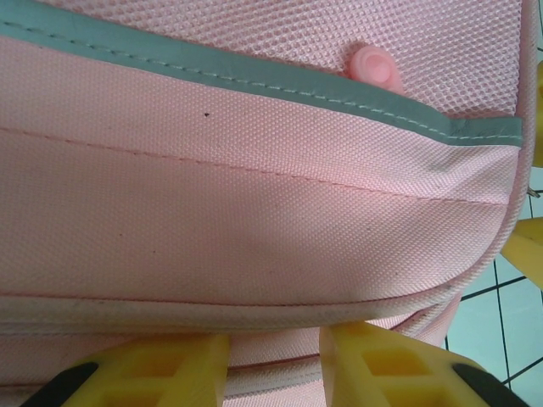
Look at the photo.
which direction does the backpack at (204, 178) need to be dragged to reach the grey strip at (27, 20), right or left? Left.
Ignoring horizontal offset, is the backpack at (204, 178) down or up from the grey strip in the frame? Down.
